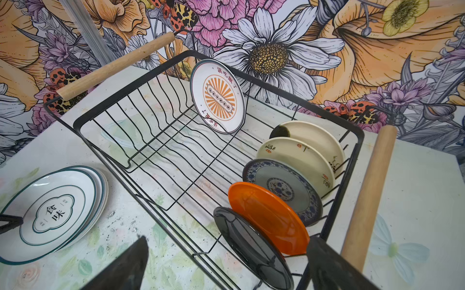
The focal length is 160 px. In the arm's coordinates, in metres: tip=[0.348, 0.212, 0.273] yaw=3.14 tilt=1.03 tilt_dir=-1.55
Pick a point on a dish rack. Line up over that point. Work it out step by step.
Dish rack: at (176, 164)
Where the gripper would land: (230, 258)
Offset right in the image ≈ -0.137 m
Offset up in the image ≈ 0.199 m
Image right, in the arm's axes = (cos(yaw), sin(yaw)) = (cos(3.14), sin(3.14)) = (-1.000, 0.002)
Image up, in the arm's axes = (-sin(yaw), cos(yaw)) = (-0.002, -1.000)
Move = offset right * image right + offset up * image up = -0.137 * (-1.000, 0.002) + 0.199 * (-0.002, -1.000) = (0.137, -0.199) m
Target = tip + move = (0.348, 0.212) + (0.137, -0.199) = (0.485, 0.013) m
Length of the move = sqrt(0.137^2 + (-0.199)^2) = 0.242 m
Lined up already (within 0.02 m)? 0.242 >= 0.02, so no
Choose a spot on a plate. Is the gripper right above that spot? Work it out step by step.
Plate: at (215, 88)
Where the gripper would land: (230, 258)
Offset right in the image ≈ -0.031 m
Offset up in the image ≈ 0.341 m
Image right, in the arm's axes = (cos(yaw), sin(yaw)) = (cos(3.14), sin(3.14)) = (-1.000, 0.002)
Image up, in the arm's axes = (-sin(yaw), cos(yaw)) = (-0.002, -1.000)
Move = offset right * image right + offset up * image up = -0.031 * (-1.000, 0.002) + 0.341 * (-0.002, -1.000) = (0.030, -0.341) m
Target = tip + move = (0.348, 0.212) + (0.030, -0.341) = (0.378, -0.129) m
Length of the move = sqrt(0.030^2 + (-0.341)^2) = 0.342 m
Lined up (within 0.02 m)? 0.342 >= 0.02, so no
